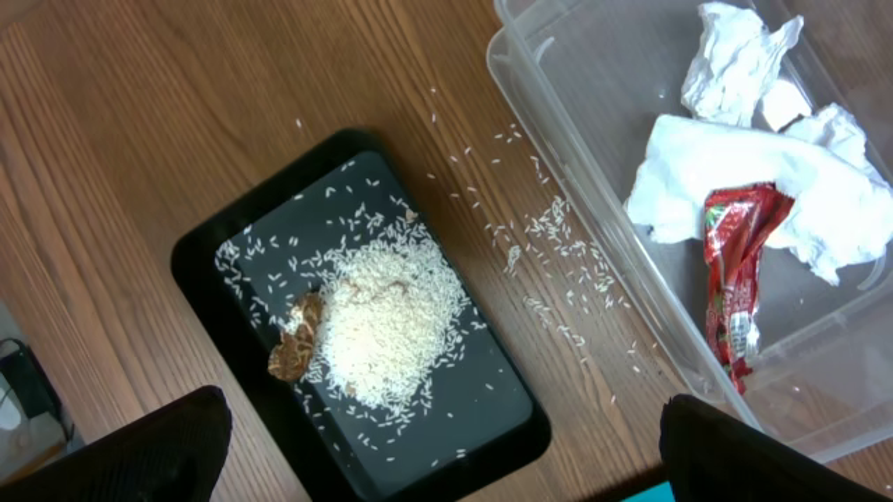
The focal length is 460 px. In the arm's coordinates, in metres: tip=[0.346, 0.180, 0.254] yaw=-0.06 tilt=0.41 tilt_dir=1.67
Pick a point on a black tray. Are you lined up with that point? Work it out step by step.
Black tray: at (494, 426)
Where the gripper would land: (470, 278)
Offset right in the image ≈ 0.021 m
Offset up in the image ≈ -0.118 m
Image right, in the arm's axes = (cos(yaw), sin(yaw)) = (cos(-0.06), sin(-0.06)) = (0.998, -0.060)
Image up, in the arm's axes = (-sin(yaw), cos(yaw)) = (0.060, 0.998)
Move = offset right × image right + offset up × image up = 0.021 × (0.998, -0.060) + (-0.118) × (0.060, 0.998) = (0.014, -0.119) m
Goal = tip + move = (0.346, 0.180) + (0.014, -0.119) = (0.360, 0.061) m
Distance to move = √(0.014² + (-0.119)²) = 0.120 m
Lined up (within 0.02 m)? 0.120 ≥ 0.02, so no
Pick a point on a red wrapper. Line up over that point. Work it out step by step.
Red wrapper: at (745, 211)
Where the gripper would land: (470, 278)
Offset right in the image ≈ 0.181 m
Offset up in the image ≈ 0.053 m
Image right, in the arm's axes = (cos(yaw), sin(yaw)) = (cos(-0.06), sin(-0.06)) = (0.998, -0.060)
Image up, in the arm's axes = (-sin(yaw), cos(yaw)) = (0.060, 0.998)
Move = offset right × image right + offset up × image up = 0.181 × (0.998, -0.060) + 0.053 × (0.060, 0.998) = (0.184, 0.042) m
Goal = tip + move = (0.346, 0.180) + (0.184, 0.042) = (0.530, 0.222) m
Distance to move = √(0.184² + 0.042²) = 0.189 m
Lined up before the move (within 0.02 m)? 0.189 ≥ 0.02, so no
